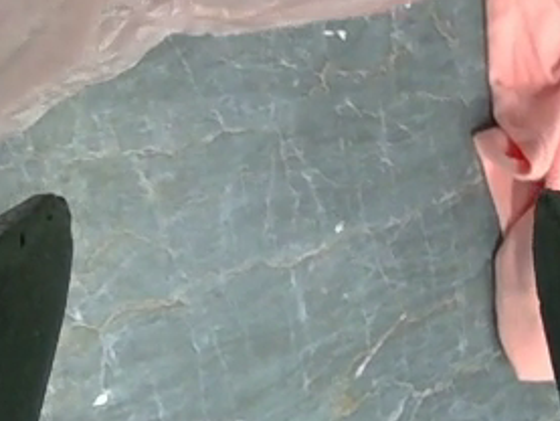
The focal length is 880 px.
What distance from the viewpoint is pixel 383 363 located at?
37.2 centimetres

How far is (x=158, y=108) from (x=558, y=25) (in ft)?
0.571

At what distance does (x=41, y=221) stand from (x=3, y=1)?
7.7 cm

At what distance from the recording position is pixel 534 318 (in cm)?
38.5

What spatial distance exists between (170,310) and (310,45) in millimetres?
105

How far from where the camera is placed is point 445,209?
0.366m

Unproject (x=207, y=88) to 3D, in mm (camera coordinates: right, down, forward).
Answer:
(-24, -41, 292)

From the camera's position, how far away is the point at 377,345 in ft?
1.204

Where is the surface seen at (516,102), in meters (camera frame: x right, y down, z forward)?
(0.099, -0.045, 0.359)

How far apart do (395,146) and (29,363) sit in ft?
0.758

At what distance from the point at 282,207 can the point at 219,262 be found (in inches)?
1.19

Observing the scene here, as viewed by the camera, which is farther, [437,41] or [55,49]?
[437,41]

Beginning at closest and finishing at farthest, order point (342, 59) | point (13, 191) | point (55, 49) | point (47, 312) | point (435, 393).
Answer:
1. point (47, 312)
2. point (55, 49)
3. point (13, 191)
4. point (342, 59)
5. point (435, 393)

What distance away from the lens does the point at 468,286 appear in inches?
15.21

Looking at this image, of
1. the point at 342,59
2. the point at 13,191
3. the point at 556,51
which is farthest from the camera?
the point at 556,51

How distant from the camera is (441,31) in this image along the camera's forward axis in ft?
1.110

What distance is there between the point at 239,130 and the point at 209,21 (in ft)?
0.228

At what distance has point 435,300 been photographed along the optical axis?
378 mm

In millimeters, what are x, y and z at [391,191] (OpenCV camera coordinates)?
(44, -8, 348)

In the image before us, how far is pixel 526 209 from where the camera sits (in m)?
0.376

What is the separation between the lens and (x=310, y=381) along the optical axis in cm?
35.3

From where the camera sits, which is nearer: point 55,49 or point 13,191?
point 55,49

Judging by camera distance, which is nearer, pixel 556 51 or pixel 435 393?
pixel 556 51
